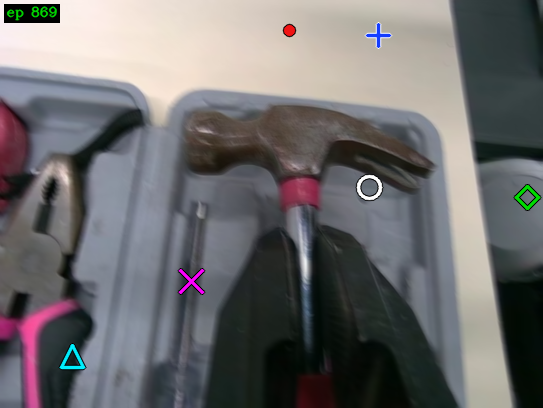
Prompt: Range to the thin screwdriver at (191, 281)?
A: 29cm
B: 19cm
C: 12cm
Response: C

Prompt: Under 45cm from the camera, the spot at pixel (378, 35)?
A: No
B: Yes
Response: B

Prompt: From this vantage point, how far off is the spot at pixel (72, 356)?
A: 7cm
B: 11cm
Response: B

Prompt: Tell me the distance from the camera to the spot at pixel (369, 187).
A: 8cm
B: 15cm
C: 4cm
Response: B

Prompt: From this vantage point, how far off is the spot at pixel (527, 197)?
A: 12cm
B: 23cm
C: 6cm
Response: B

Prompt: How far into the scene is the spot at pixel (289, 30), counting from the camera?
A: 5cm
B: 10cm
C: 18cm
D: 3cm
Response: C

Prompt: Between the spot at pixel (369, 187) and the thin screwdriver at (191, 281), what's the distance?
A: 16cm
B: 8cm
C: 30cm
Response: B

